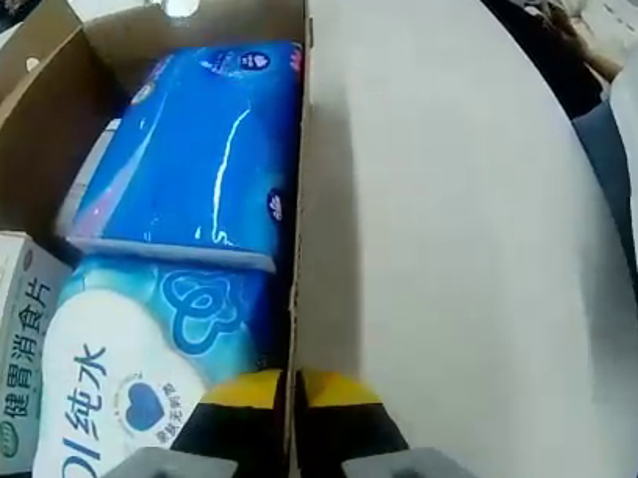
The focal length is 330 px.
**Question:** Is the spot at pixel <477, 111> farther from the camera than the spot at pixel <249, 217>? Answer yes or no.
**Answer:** yes

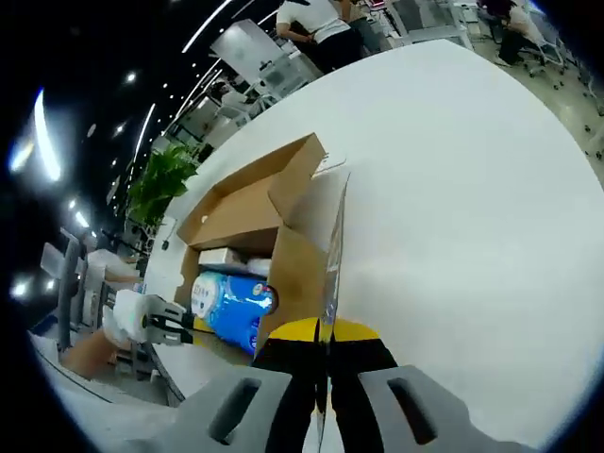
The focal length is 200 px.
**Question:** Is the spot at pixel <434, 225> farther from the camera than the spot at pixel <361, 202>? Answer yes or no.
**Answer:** no

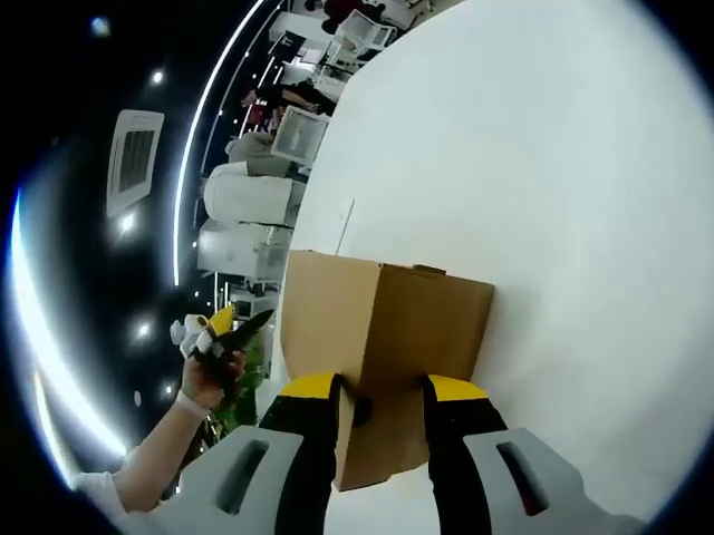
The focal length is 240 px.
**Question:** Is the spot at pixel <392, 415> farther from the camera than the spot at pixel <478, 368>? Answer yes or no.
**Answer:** no

